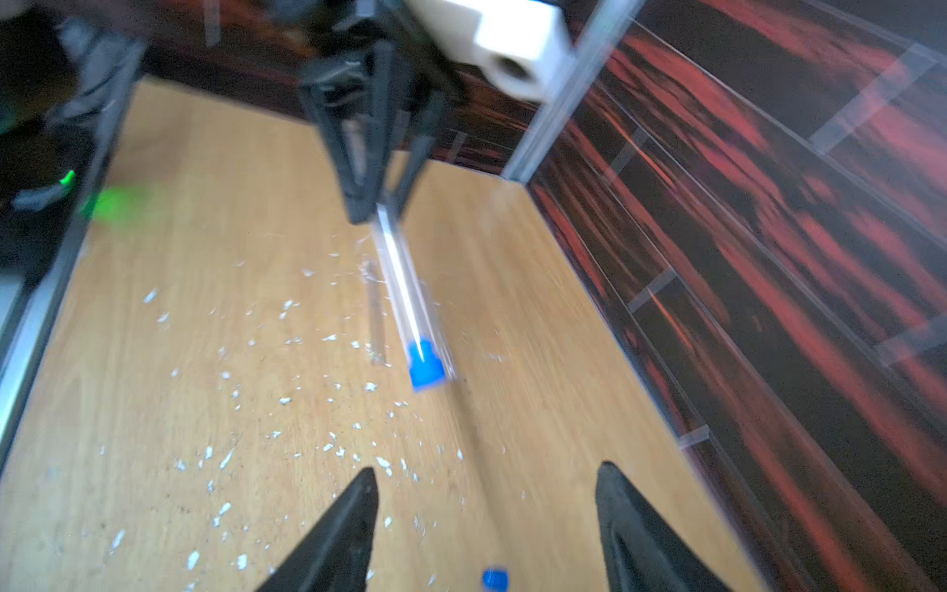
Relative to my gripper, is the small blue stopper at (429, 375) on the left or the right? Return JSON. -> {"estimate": "left"}
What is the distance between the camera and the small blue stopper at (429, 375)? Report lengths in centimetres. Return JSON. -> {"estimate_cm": 15.4}
